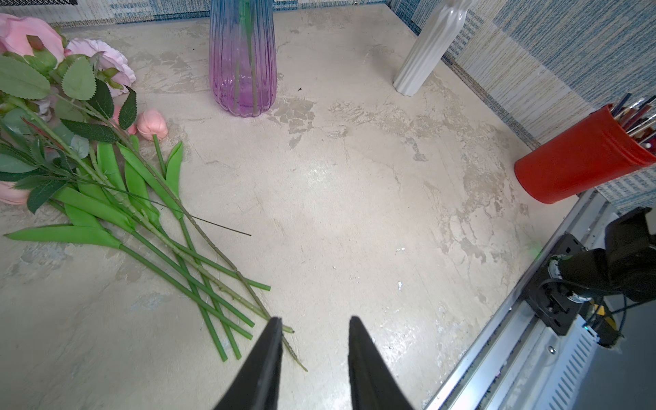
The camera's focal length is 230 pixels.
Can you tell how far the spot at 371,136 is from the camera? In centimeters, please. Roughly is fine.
44 centimeters

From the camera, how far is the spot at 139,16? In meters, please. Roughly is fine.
0.43 meters

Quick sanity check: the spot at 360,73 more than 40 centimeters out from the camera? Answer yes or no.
Yes

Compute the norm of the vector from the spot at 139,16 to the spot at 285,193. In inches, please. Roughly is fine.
17 inches

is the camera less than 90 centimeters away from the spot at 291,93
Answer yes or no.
Yes

